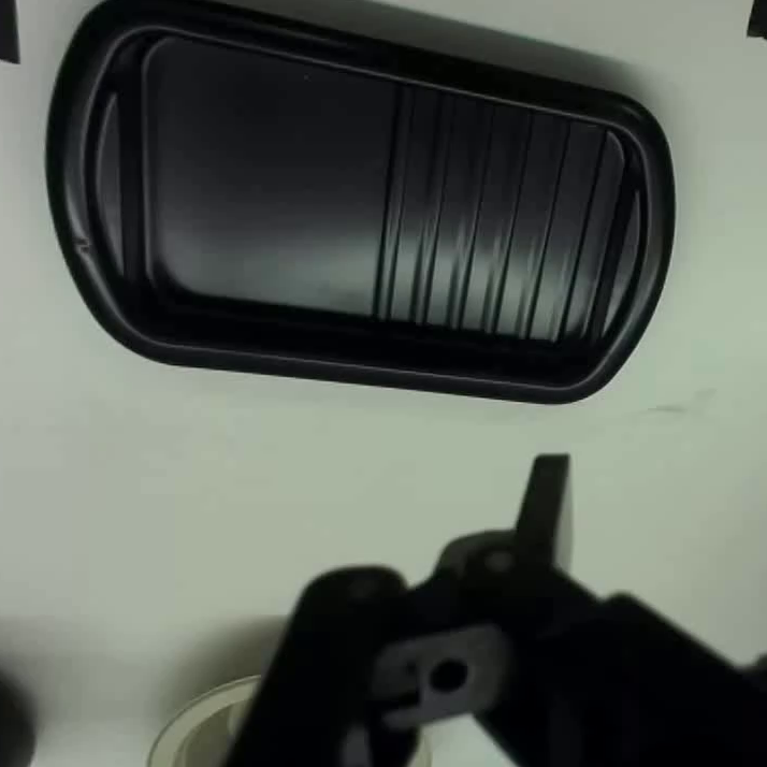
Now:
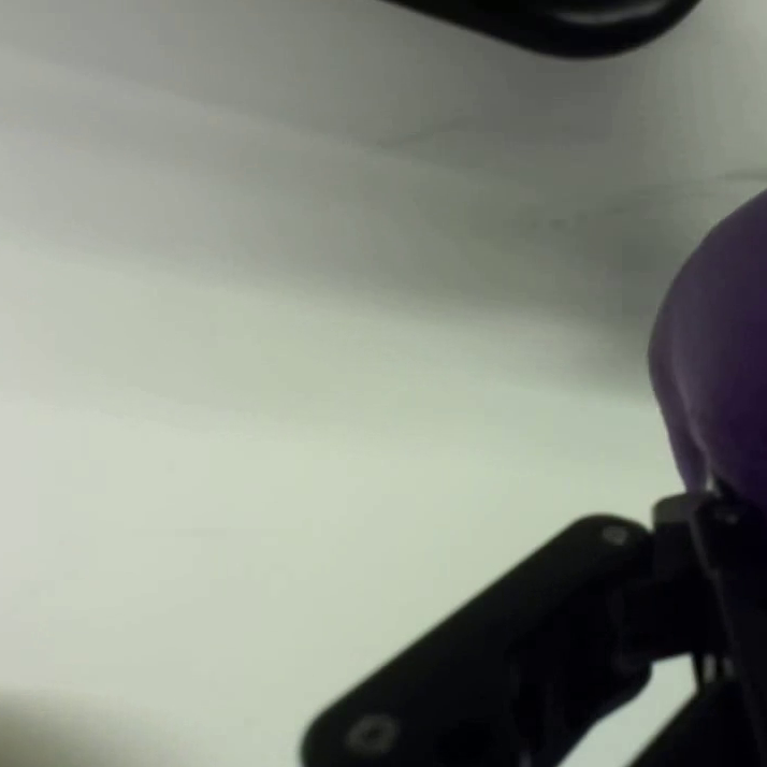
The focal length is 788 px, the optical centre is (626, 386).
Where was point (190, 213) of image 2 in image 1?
[415, 454]
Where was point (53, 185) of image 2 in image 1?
[366, 451]
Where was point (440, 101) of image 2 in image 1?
[512, 401]
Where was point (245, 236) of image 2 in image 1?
[436, 459]
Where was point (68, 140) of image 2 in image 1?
[371, 435]
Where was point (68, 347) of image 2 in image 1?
[371, 505]
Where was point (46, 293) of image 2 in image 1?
[363, 487]
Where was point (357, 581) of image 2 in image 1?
hidden
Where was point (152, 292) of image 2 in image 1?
[401, 483]
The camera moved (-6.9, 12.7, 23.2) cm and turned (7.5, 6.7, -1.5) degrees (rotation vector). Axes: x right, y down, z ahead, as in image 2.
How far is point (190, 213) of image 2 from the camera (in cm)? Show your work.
Match in image 1: (415, 454)
Lens distortion: small
With the camera's turn undone = (415, 454) rotated by (-7.5, -6.7, 1.5) degrees = (304, 558)
Disparity in y = 558 - 213 = 345 px
Pixels from centre = 558 - 386 = 172 px
Depth = (focal length * move down - pixels from centre * move ahead) / disparity = (788 * 12.7 - 172 * 23.2) / 345 = (10007.6 - 3990.4) / 345 = 6017.2 / 345 = 17.4 cm
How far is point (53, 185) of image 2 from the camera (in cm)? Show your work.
Match in image 1: (366, 451)
Lens distortion: small
With the camera's turn undone = (366, 451) rotated by (-7.5, -6.7, 1.5) degrees = (250, 554)
Disparity in y = 554 - 185 = 369 px
Pixels from centre = 554 - 386 = 168 px
Depth = (focal length * move down - pixels from centre * move ahead) / disparity = (788 * 12.7 - 168 * 23.2) / 369 = (10007.6 - 3897.6) / 369 = 6110 / 369 = 16.6 cm
